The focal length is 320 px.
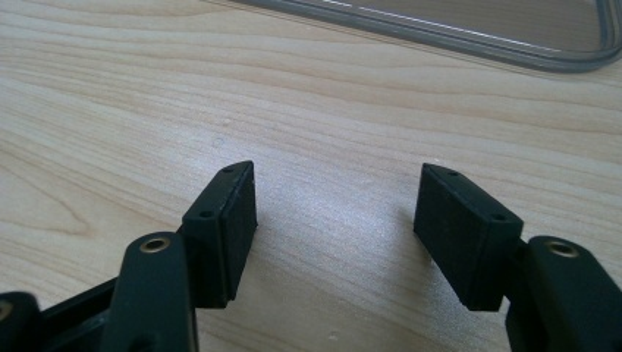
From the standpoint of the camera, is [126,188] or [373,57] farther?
[373,57]

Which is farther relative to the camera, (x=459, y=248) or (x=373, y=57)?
(x=373, y=57)

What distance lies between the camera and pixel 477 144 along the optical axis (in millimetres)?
133

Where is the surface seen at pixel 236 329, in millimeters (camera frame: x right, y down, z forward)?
(-22, 47, 97)

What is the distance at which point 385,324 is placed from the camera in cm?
9.9

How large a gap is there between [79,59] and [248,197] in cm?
12.8

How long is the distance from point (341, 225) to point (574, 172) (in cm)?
9.9

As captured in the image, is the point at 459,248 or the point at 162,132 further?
the point at 162,132

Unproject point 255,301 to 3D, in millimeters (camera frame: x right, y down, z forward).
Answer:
(-17, 40, 101)

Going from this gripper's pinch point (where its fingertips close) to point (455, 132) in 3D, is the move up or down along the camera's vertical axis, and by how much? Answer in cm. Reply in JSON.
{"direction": "up", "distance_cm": 2.5}

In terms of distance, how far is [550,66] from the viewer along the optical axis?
0.154 metres

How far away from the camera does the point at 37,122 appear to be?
0.133 meters

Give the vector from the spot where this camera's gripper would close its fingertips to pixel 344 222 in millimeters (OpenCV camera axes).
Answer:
(3, 10, 3)

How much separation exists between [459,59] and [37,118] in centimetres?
19.3

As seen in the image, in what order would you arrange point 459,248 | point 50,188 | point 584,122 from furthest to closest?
1. point 584,122
2. point 50,188
3. point 459,248

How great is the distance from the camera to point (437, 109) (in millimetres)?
142

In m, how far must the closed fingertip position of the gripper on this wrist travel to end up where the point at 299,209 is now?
0.015

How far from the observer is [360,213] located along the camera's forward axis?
4.61 inches

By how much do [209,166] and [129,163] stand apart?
0.102 feet

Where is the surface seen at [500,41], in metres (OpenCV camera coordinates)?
(0.096, -0.067, 0.159)

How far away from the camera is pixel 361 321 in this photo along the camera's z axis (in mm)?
99

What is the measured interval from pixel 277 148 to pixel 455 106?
8.2cm

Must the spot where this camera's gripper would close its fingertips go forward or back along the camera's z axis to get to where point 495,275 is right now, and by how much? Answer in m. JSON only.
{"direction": "back", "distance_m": 0.043}

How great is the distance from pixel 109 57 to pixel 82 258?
0.098 m

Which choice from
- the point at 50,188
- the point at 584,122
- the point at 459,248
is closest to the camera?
the point at 459,248

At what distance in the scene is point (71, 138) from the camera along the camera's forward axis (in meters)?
0.129

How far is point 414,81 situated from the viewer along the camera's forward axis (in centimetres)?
14.9
